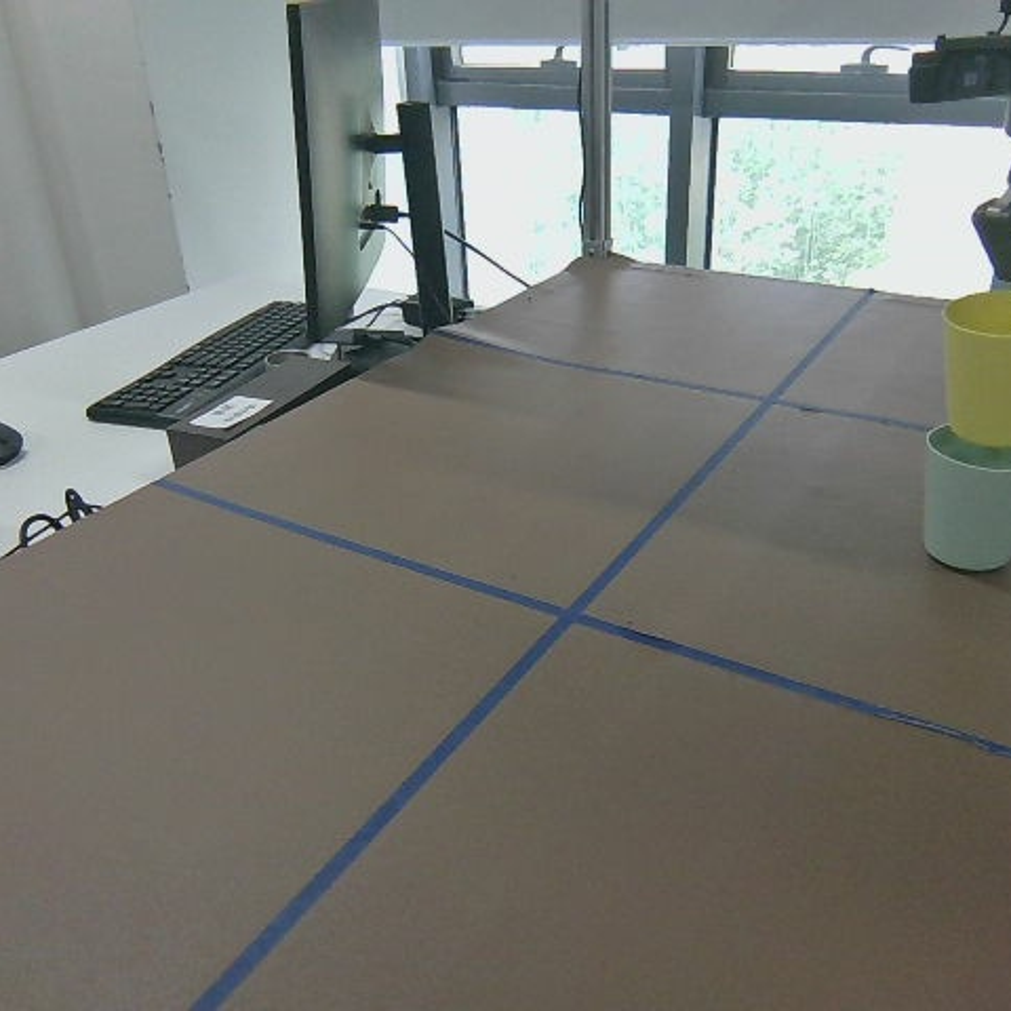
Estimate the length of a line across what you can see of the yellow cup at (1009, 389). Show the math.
True size ≈ 9.6 cm
Opposite edges: (1009, 293), (1009, 445)
Size in pixels = 445 - 293 = 152 px
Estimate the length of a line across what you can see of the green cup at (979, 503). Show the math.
True size ≈ 8.2 cm
Opposite edges: (969, 568), (989, 448)
Size in pixels = sqrt((989 - 969)^2 + (568 - 448)^2) = 122 px
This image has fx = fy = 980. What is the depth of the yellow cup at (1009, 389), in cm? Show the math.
Depth = focal length * true size / size in pixels = 980 * 9.6 / 152 = 61.9 cm
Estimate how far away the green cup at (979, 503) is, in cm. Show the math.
Depth = focal length * true size / size in pixels = 980 * 8.2 / 122 = 65.9 cm
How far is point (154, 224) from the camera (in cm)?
229.6
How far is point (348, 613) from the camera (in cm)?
64.4
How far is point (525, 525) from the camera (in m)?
0.738
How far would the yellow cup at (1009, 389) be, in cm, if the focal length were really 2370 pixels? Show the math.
Depth = focal length * true size / size in pixels = 2370 * 9.6 / 152 = 149.7 cm
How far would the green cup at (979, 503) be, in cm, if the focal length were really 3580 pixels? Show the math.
Depth = focal length * true size / size in pixels = 3580 * 8.2 / 122 = 240.6 cm
